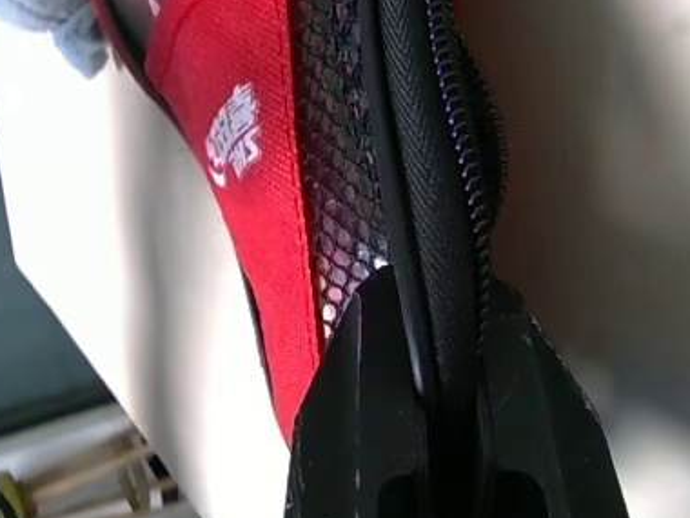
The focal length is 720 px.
Pixel (478, 398) and the black zipper edging @ (442, 104) are 38 mm apart.
The black zipper edging @ (442, 104) lies at roughly 91 mm from the camera.
The scene depth at pixel (520, 475) is 80 mm.
In the real scene, pixel (304, 177) and pixel (478, 248) are separated by 49 mm, point to point.
In this image, the depth of pixel (382, 295) is roughly 109 mm.
The offset in depth of pixel (304, 177) relative to pixel (478, 398) is 43 mm.
The depth of pixel (340, 478) is 80 mm.
Pixel (325, 135) lies at roughly 125 mm from the camera.
